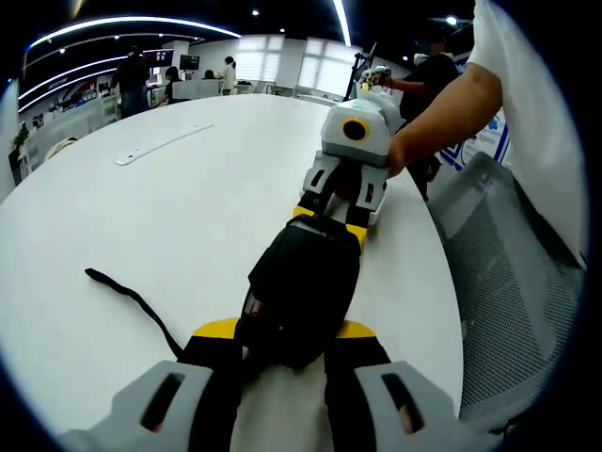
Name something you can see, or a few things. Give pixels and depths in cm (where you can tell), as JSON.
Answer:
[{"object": "grey mesh chair", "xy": [517, 283]}, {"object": "case", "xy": [301, 283], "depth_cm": 7.5}]

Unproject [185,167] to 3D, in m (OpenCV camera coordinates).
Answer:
(-0.174, -0.102, 0.278)

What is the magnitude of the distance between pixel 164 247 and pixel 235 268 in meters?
0.08

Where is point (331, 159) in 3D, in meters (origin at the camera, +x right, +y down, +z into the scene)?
(0.045, -0.082, 0.218)

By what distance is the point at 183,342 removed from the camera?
10.7cm

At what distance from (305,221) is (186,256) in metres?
0.13

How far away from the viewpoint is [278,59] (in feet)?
13.49

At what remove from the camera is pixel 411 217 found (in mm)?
299

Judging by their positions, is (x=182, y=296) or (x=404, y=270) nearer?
(x=182, y=296)

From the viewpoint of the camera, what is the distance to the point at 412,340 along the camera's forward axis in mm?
137

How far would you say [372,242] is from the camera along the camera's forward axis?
22.7cm

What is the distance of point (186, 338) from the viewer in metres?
0.11

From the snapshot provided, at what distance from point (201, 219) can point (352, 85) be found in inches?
92.29

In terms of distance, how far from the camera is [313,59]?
12.976 ft

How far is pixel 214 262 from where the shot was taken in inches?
6.46

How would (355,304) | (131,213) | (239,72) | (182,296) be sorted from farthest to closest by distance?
(239,72) > (131,213) > (355,304) > (182,296)

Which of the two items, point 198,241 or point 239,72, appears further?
point 239,72

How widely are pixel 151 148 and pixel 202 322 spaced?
1.290ft
